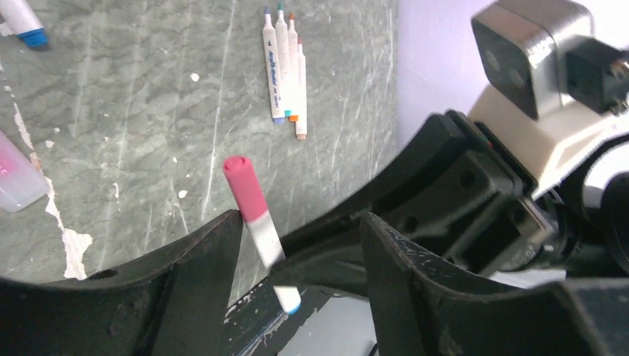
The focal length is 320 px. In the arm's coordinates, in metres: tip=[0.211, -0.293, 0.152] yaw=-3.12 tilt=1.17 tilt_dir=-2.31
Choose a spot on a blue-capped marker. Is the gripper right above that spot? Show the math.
Blue-capped marker: pixel (26, 26)
Going straight down, the gripper lands at: (132, 186)
Error right in the picture ≈ -0.053 m
Error up in the picture ≈ 0.091 m
Picture right, in the arm's axes = (cos(yaw), sin(yaw)) = (cos(-3.12), sin(-3.12)) = (-1.000, -0.022)
Picture up, in the arm's axes = (-sin(yaw), cos(yaw)) = (0.022, -1.000)
Move = error right × picture right + error up × picture up = -0.053 × (-1.000, -0.022) + 0.091 × (0.022, -1.000) = (0.055, -0.090) m
Target = tip + move = (0.211, -0.293) + (0.055, -0.090) = (0.266, -0.383) m
Distance to move = √(0.055² + (-0.090)²) = 0.105 m
Lined up (within 0.02 m)? 0.105 ≥ 0.02, so no
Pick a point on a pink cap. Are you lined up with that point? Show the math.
Pink cap: pixel (243, 186)
Going straight down, the gripper lands at: (132, 186)
Error right in the picture ≈ -0.023 m, after correcting for the viewing angle (in raw pixels, the point is right of the landing spot)
Error up in the picture ≈ 0.016 m
Picture right, in the arm's axes = (cos(yaw), sin(yaw)) = (cos(-3.12), sin(-3.12)) = (-1.000, -0.022)
Picture up, in the arm's axes = (-sin(yaw), cos(yaw)) = (0.022, -1.000)
Move = error right × picture right + error up × picture up = -0.023 × (-1.000, -0.022) + 0.016 × (0.022, -1.000) = (0.023, -0.015) m
Target = tip + move = (0.211, -0.293) + (0.023, -0.015) = (0.234, -0.308) m
Distance to move = √(0.023² + (-0.015)²) = 0.027 m
Lined up (within 0.02 m)? 0.027 ≥ 0.02, so no
